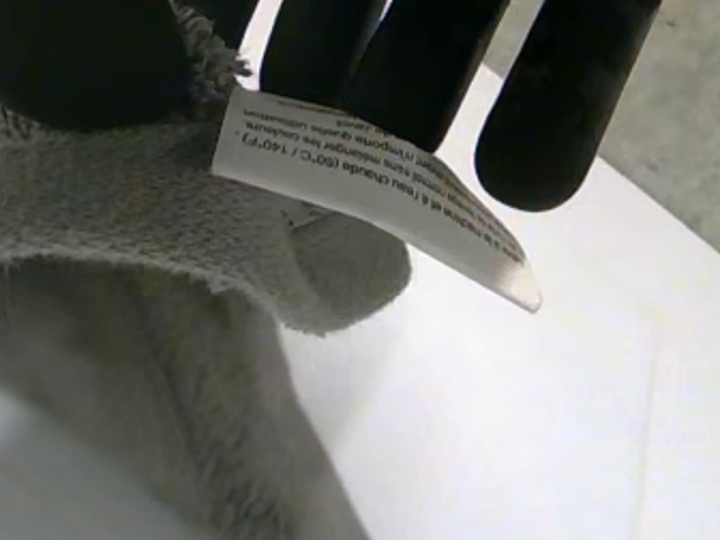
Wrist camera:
How far away from the viewer does point (7, 410) sit? No need to be exact.
about 22 centimeters
I want to know how far point (121, 356) is from the camera. No need to be exact.
about 25 centimeters
Work out how far point (661, 236) is from the camera's viewpoint. No need to be exact.
about 64 centimeters
Which is nearer to the camera, would you say: point (513, 18) or point (551, 470)?
point (551, 470)
How far is point (699, 127) from where the picture was taken? No need to be exact.
about 66 centimeters
Point (718, 97) is how far from the camera? No need to be exact.
about 64 centimeters
how far between point (661, 236) and point (699, 127)
No need to be exact.
about 10 centimeters
what's the real distance point (513, 18) to point (121, 356)
No need to be exact.
about 51 centimeters
